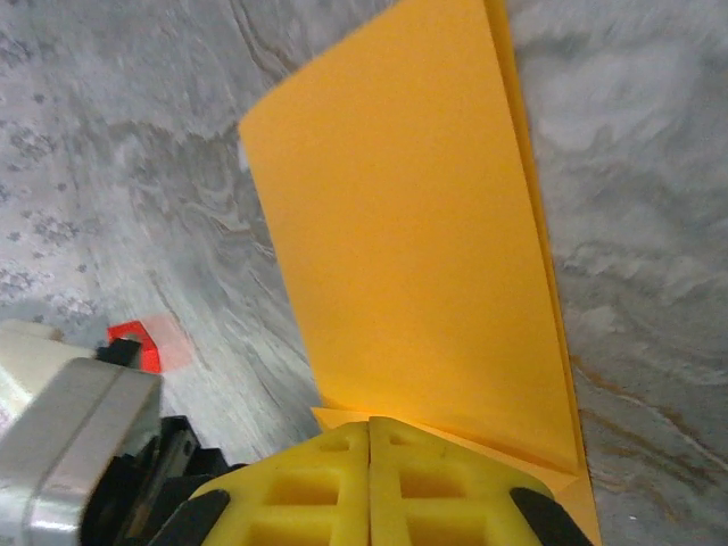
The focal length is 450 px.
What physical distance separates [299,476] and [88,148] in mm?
484

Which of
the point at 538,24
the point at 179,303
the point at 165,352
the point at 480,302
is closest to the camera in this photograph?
the point at 538,24

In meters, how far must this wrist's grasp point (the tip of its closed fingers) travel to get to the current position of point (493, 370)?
0.032

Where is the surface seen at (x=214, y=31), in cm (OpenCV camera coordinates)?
(-5.9, -9.5, 17.3)

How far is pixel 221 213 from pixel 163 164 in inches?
3.25

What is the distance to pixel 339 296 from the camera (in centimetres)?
14.2

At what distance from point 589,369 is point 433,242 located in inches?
1.68

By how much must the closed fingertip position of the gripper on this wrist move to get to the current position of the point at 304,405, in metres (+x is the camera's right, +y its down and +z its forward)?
(-0.027, 0.020, 0.094)

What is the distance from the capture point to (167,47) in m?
0.215

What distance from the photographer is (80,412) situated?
0.332ft

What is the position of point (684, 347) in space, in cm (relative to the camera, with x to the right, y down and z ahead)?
(5.2, 1.2, 7.1)

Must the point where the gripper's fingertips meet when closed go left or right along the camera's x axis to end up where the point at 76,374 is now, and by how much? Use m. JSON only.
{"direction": "left", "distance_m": 0.073}

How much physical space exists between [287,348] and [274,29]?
11.9 centimetres

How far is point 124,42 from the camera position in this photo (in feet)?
0.876

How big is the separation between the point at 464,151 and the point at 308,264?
75mm

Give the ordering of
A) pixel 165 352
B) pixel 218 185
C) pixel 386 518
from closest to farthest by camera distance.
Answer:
pixel 386 518 → pixel 218 185 → pixel 165 352

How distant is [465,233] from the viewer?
0.098 m

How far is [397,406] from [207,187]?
145 millimetres

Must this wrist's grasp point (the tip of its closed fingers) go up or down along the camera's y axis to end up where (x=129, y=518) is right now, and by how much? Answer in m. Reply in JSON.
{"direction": "down", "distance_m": 0.044}

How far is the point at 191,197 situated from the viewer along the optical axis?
23.7 cm

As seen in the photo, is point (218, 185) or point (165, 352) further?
point (165, 352)

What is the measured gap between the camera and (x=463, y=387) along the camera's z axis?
11.0 centimetres

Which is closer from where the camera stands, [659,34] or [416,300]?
[659,34]

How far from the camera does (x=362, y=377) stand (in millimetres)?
144

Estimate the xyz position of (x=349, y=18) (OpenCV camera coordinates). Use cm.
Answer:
(-0.4, -6.6, 11.4)

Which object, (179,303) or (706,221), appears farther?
(179,303)

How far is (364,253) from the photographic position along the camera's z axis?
0.127 m
